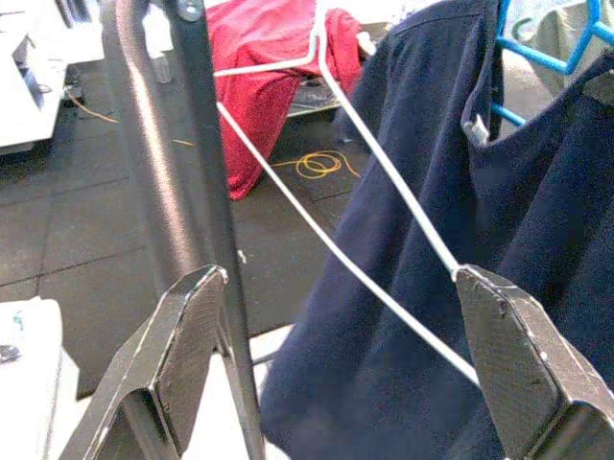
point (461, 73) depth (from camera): 0.286 meters.
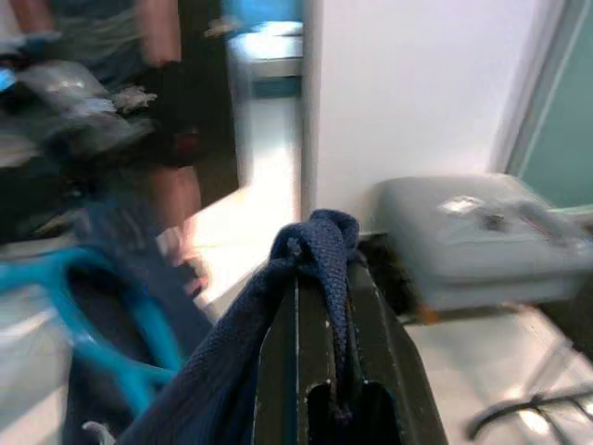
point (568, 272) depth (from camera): 0.950 meters.
